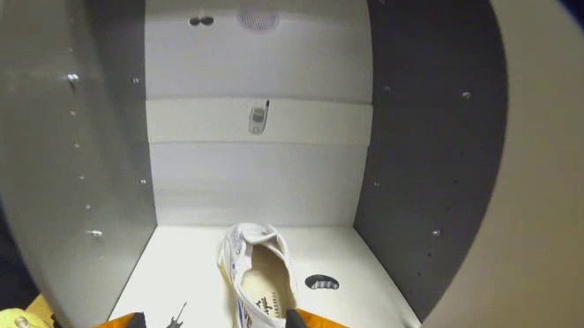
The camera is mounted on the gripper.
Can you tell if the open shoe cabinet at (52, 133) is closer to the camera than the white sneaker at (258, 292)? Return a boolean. true
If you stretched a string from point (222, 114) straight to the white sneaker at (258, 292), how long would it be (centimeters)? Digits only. 27.1
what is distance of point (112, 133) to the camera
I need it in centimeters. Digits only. 25.6
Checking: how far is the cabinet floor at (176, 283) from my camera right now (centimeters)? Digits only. 28.9
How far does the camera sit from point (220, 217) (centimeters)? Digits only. 44.1
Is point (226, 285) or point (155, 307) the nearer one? point (155, 307)
